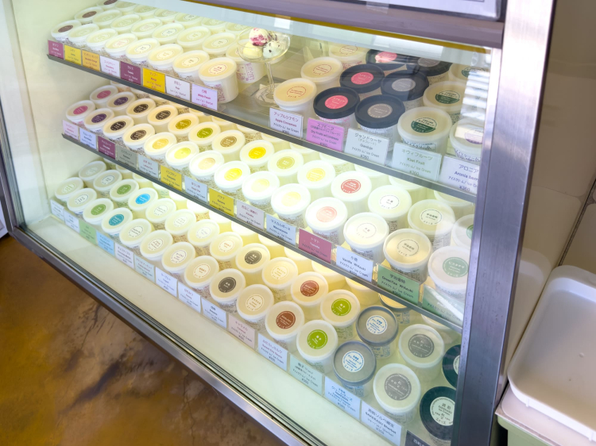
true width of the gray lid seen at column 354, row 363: 72 mm
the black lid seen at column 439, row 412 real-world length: 76 mm
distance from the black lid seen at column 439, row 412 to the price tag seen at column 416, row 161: 378 mm
